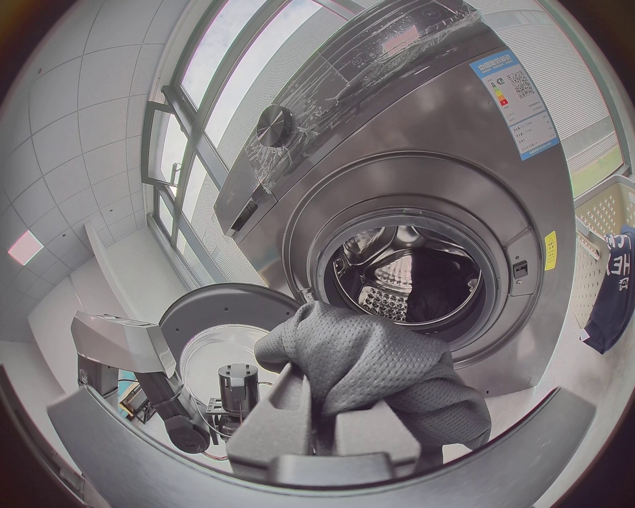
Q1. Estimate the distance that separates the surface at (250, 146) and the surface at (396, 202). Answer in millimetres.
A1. Looks like 241 millimetres.

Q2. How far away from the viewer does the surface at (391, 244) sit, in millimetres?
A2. I'd estimate 514 millimetres.

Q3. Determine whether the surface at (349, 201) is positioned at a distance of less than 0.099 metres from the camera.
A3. no

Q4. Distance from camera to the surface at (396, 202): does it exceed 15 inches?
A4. no

